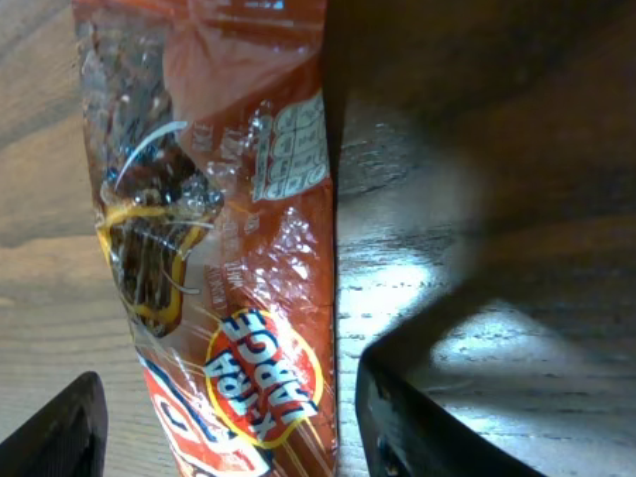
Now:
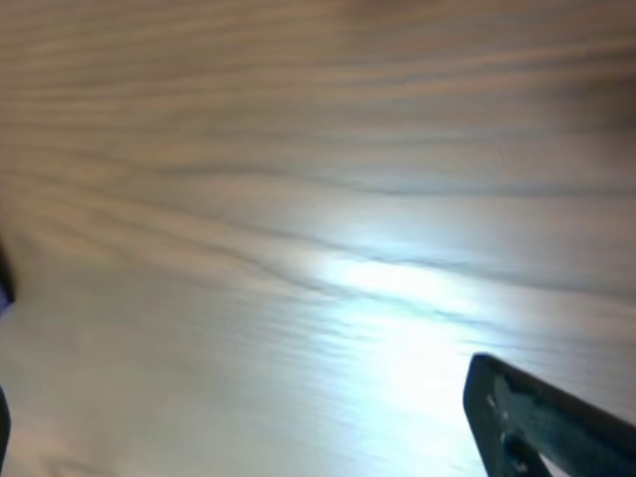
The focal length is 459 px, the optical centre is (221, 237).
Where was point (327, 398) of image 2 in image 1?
hidden
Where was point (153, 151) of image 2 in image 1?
out of view
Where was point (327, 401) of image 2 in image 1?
hidden
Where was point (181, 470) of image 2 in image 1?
out of view
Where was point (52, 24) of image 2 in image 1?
out of view
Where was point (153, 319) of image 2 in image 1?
out of view
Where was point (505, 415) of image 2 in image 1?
on the gripper
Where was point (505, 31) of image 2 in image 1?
out of view
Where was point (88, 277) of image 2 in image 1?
out of view
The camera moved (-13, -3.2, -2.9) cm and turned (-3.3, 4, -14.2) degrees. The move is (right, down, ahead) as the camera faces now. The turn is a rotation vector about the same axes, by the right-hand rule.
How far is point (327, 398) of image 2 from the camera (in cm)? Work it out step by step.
Match in image 1: hidden, so can't triangulate
Depth ≈ 20.2 cm
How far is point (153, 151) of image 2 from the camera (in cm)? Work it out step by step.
Match in image 1: out of view, so can't triangulate
Depth ≈ 20.3 cm
